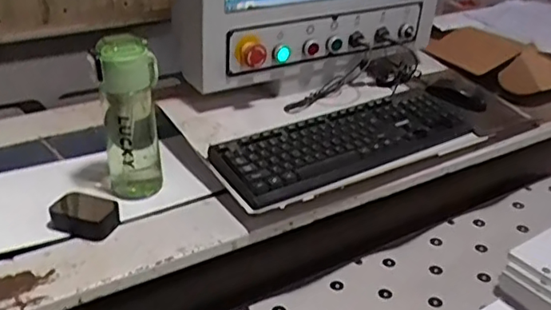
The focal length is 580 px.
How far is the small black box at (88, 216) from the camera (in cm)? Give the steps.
Edge pixels: (49, 207), (119, 224)
Physical span ≈ 9.4 cm
Span in pixels = √((119 − 49)² + (224 − 207)²) = 72 px
Distance from the camera = focal length × physical span ÷ span in pixels = 580 × 9.4 ÷ 72 = 75.7 cm
